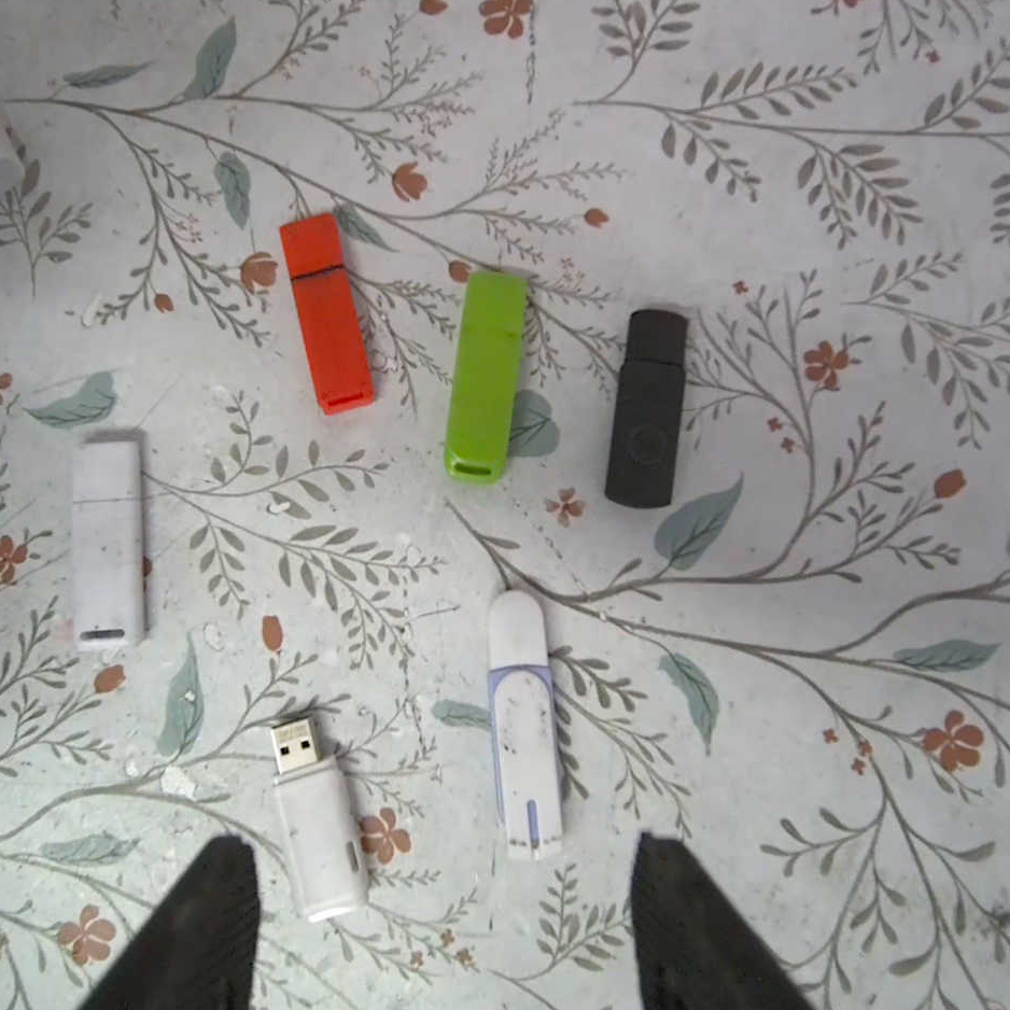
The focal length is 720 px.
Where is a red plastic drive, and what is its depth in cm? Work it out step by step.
Pixel: (326, 308)
Opposite edges: (306, 220), (348, 409)
Size in pixels = √((348 − 306)² + (409 − 220)²) = 194 px
True size ≈ 5.6 cm
Depth = focal length × true size ÷ size in pixels = 720 × 5.6 ÷ 194 = 20.8 cm
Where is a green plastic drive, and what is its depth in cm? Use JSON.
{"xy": [491, 321], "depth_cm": 21.3}
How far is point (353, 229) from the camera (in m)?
0.226
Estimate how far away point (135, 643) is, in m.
0.209
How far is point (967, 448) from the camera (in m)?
0.215
